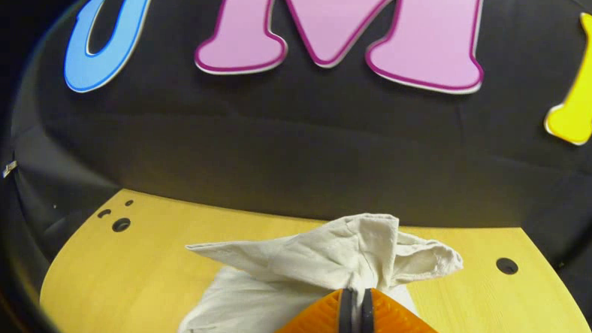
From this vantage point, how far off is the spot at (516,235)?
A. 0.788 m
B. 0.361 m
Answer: B. 0.361 m
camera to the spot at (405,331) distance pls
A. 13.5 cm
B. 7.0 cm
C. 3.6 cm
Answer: B. 7.0 cm
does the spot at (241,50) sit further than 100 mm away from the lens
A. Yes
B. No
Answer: A. Yes
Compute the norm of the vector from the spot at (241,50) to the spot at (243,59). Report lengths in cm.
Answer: 1.3 cm.
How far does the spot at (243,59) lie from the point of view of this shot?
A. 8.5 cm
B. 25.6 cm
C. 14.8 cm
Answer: B. 25.6 cm
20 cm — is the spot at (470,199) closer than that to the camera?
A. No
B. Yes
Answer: A. No
